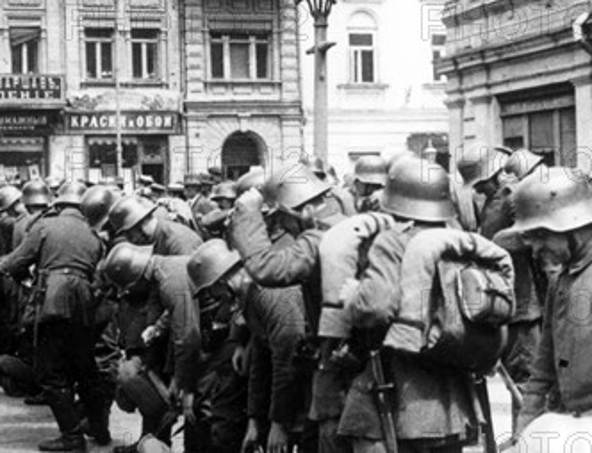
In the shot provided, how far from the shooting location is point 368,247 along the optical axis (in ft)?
18.7

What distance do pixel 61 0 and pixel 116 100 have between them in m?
4.89

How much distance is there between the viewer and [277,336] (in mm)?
6636

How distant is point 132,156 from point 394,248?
31858 millimetres

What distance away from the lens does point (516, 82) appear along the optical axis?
19.9 metres

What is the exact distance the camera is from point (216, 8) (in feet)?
123

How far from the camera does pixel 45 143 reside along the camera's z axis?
3587 centimetres

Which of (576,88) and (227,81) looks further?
(227,81)

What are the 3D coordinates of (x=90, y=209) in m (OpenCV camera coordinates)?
(-1.86, -0.15, 11.31)

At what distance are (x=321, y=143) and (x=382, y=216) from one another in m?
4.74

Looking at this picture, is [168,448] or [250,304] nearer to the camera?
[250,304]

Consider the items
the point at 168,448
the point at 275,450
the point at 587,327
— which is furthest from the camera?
the point at 168,448

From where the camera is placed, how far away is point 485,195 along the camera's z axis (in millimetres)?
10596

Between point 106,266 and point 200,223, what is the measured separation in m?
3.39

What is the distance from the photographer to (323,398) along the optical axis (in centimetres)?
611

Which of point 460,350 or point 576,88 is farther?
point 576,88

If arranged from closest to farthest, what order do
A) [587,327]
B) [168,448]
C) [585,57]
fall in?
[587,327], [168,448], [585,57]

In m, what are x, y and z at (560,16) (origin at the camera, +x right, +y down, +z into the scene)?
(3.75, -2.97, 18.21)

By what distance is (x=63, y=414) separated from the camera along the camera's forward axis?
10054 millimetres

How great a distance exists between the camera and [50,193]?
14.0 m

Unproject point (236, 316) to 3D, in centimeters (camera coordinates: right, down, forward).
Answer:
(-35, 53, 737)

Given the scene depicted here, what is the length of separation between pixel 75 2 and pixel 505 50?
765 inches

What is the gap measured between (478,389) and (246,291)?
1.66m
